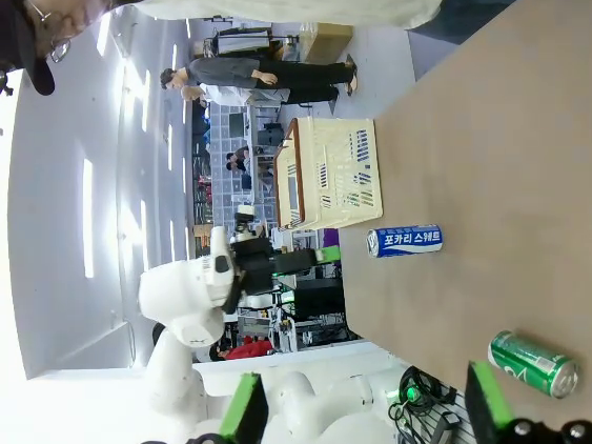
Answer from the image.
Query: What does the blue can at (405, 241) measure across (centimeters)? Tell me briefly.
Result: The blue can at (405, 241) is roughly 5.0 cm across.
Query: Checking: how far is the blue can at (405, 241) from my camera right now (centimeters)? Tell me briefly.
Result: The blue can at (405, 241) has a depth from the camera of 65.7 cm.
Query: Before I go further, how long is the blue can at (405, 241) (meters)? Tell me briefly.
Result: The real-world length of the blue can at (405, 241) comes to approximately 0.140 m.
